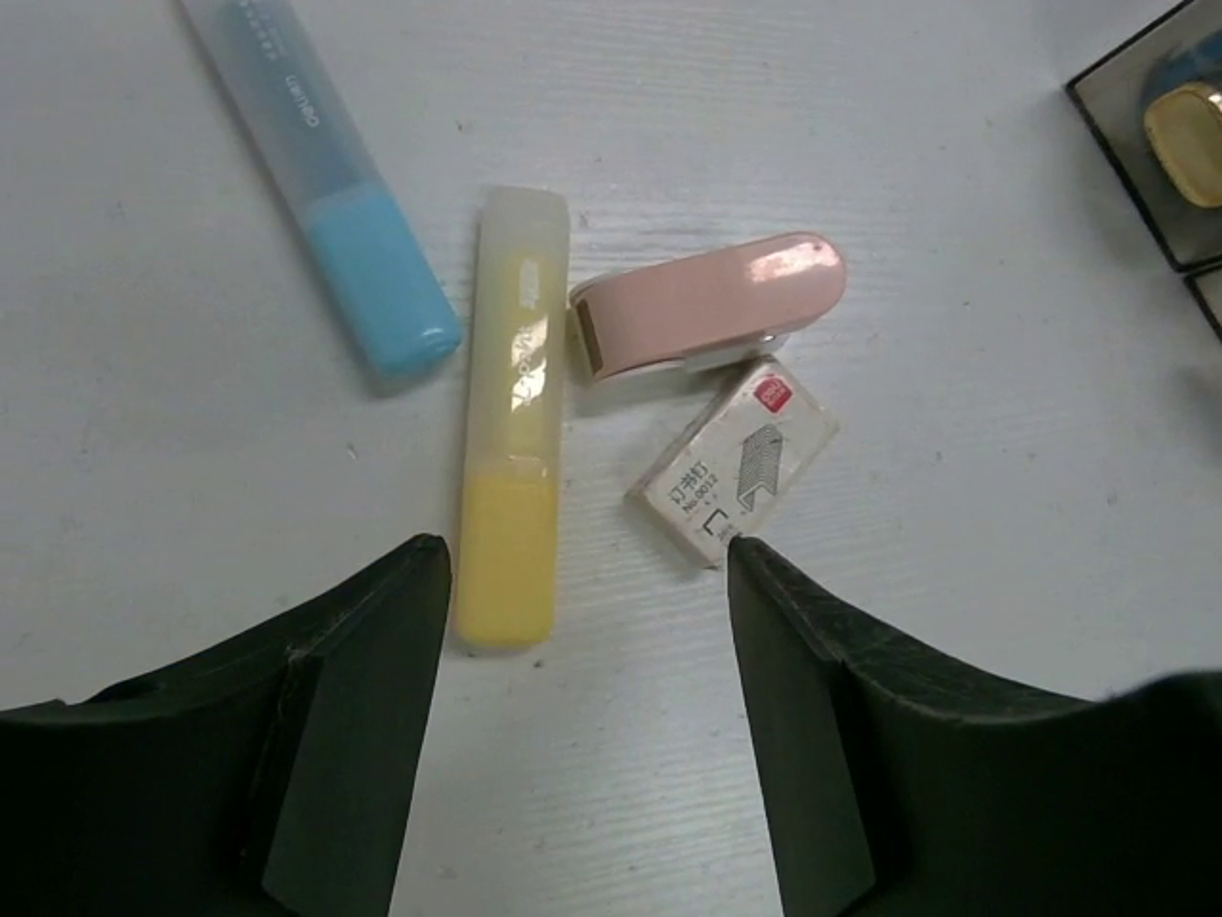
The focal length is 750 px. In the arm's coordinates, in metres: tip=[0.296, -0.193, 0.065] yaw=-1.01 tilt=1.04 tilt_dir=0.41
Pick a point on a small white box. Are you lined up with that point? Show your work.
Small white box: at (715, 486)
Where the gripper would land if lowered vertically: (556, 553)
Gap right in the picture ≈ 0.042 m
Gap up in the picture ≈ 0.018 m
Picture right, in the arm's axes = (cos(yaw), sin(yaw)) = (cos(-1.01), sin(-1.01)) = (0.532, -0.847)
Picture up, in the arm's axes = (-sin(yaw), cos(yaw)) = (0.847, 0.532)
Move = gap right × picture right + gap up × picture up = 0.042 × (0.532, -0.847) + 0.018 × (0.847, 0.532) = (0.038, -0.026) m
Goal = tip + move = (0.296, -0.193) + (0.038, -0.026) = (0.334, -0.219) m
Distance to move = √(0.038² + (-0.026)²) = 0.046 m
Lined up (within 0.02 m)? 0.046 ≥ 0.02, so no
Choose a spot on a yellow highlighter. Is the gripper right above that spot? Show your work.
Yellow highlighter: at (510, 478)
Where the gripper would land if lowered vertically: (556, 553)
Gap right in the picture ≈ -0.011 m
Gap up in the picture ≈ 0.019 m
Picture right, in the arm's axes = (cos(yaw), sin(yaw)) = (cos(-1.01), sin(-1.01)) = (0.532, -0.847)
Picture up, in the arm's axes = (-sin(yaw), cos(yaw)) = (0.847, 0.532)
Move = gap right × picture right + gap up × picture up = -0.011 × (0.532, -0.847) + 0.019 × (0.847, 0.532) = (0.010, 0.019) m
Goal = tip + move = (0.296, -0.193) + (0.010, 0.019) = (0.306, -0.174) m
Distance to move = √(0.010² + 0.019²) = 0.021 m
Lined up (within 0.02 m)? 0.021 ≥ 0.02, so no
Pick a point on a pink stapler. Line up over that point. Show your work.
Pink stapler: at (711, 310)
Where the gripper would land if lowered vertically: (556, 553)
Gap right in the picture ≈ 0.034 m
Gap up in the picture ≈ 0.058 m
Picture right, in the arm's axes = (cos(yaw), sin(yaw)) = (cos(-1.01), sin(-1.01)) = (0.532, -0.847)
Picture up, in the arm's axes = (-sin(yaw), cos(yaw)) = (0.847, 0.532)
Move = gap right × picture right + gap up × picture up = 0.034 × (0.532, -0.847) + 0.058 × (0.847, 0.532) = (0.067, 0.002) m
Goal = tip + move = (0.296, -0.193) + (0.067, 0.002) = (0.363, -0.191) m
Distance to move = √(0.067² + 0.002²) = 0.067 m
Lined up before moving (within 0.02 m)? 0.067 ≥ 0.02, so no
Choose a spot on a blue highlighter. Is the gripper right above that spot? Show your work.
Blue highlighter: at (384, 285)
Where the gripper would land if lowered vertically: (556, 553)
Gap right in the picture ≈ -0.042 m
Gap up in the picture ≈ 0.064 m
Picture right, in the arm's axes = (cos(yaw), sin(yaw)) = (cos(-1.01), sin(-1.01)) = (0.532, -0.847)
Picture up, in the arm's axes = (-sin(yaw), cos(yaw)) = (0.847, 0.532)
Move = gap right × picture right + gap up × picture up = -0.042 × (0.532, -0.847) + 0.064 × (0.847, 0.532) = (0.032, 0.070) m
Goal = tip + move = (0.296, -0.193) + (0.032, 0.070) = (0.328, -0.123) m
Distance to move = √(0.032² + 0.070²) = 0.077 m
Lined up (within 0.02 m)? 0.077 ≥ 0.02, so no
